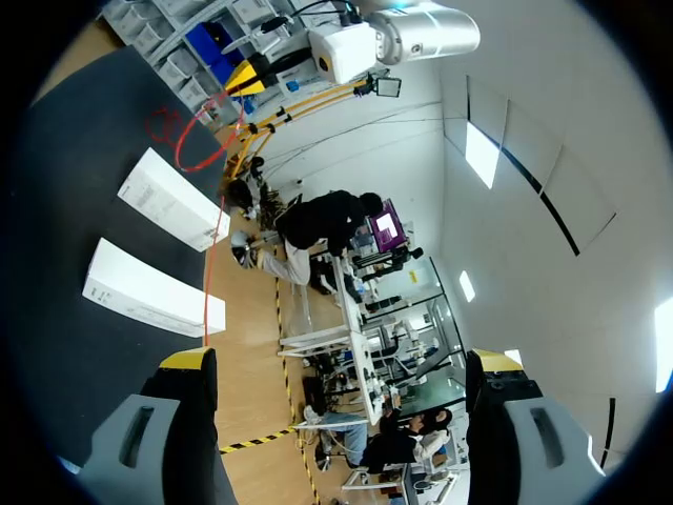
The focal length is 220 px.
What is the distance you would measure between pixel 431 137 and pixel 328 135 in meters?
1.453

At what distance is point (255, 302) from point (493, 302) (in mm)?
3455

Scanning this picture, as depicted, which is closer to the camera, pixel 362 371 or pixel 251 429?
pixel 251 429

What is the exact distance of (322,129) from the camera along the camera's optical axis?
228.2 cm

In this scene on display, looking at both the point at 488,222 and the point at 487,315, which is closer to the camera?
the point at 488,222

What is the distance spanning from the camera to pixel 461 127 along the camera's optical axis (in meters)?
2.078

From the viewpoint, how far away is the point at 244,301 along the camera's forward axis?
1691mm

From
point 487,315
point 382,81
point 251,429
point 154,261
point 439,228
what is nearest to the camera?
point 154,261

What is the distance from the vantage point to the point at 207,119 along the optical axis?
1.501 meters

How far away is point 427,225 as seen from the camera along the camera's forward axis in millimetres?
4527

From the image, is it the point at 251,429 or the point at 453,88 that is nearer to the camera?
the point at 251,429

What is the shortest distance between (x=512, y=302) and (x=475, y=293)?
1368 mm

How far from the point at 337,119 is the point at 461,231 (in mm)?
2843

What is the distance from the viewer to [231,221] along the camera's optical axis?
1914 millimetres

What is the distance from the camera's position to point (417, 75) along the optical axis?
1.773 metres

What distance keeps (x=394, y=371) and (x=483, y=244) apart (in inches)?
89.25

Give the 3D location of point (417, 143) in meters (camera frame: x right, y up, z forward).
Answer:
(1.058, 1.585, 2.675)

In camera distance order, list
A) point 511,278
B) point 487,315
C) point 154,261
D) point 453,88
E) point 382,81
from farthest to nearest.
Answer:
point 487,315 → point 511,278 → point 453,88 → point 382,81 → point 154,261

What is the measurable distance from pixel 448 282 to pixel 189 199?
19.290 feet

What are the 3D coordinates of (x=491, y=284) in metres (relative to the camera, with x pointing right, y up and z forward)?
(2.360, -0.428, 2.911)

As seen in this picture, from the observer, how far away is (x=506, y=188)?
5.899 feet

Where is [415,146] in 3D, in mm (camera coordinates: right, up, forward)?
(1037, 1553, 2721)

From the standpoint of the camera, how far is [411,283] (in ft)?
18.180
